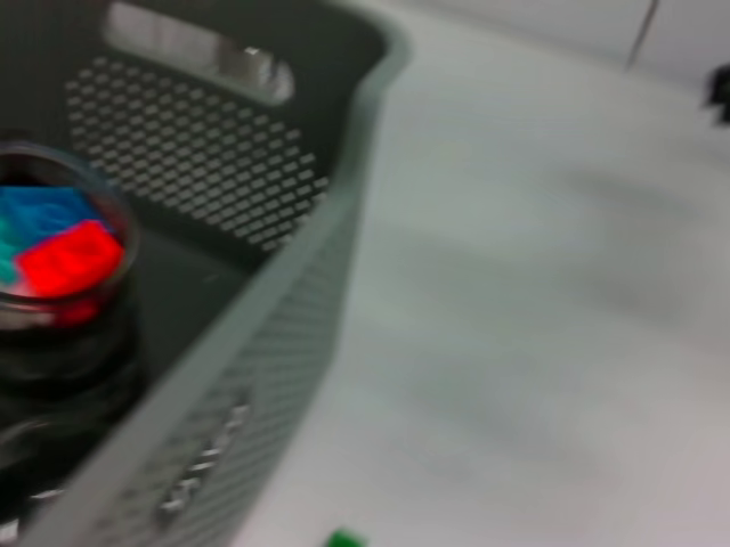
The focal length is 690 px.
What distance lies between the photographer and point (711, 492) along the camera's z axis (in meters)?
0.376

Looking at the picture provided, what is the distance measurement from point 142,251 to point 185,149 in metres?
0.080

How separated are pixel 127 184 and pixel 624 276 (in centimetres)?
34.9

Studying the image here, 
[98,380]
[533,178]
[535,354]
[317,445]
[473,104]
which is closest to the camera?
[98,380]

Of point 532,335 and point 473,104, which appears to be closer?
point 532,335

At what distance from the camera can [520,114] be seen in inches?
26.19

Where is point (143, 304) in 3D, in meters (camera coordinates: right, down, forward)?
(-0.129, 0.016, 0.419)

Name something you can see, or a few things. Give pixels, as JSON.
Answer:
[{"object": "block", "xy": [343, 538]}, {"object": "bin wall", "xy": [289, 300]}]

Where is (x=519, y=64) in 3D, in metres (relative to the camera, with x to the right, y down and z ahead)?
(0.172, -0.228, 0.746)

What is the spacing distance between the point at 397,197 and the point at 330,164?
0.174m

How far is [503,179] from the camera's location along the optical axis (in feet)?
1.890

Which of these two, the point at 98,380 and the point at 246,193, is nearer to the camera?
the point at 98,380

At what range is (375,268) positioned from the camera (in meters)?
0.474

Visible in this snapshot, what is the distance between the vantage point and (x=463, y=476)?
364 mm

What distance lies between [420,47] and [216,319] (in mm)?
453

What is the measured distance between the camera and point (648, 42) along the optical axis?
31.39 inches

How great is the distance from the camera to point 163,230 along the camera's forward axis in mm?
460

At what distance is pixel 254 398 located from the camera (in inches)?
10.35
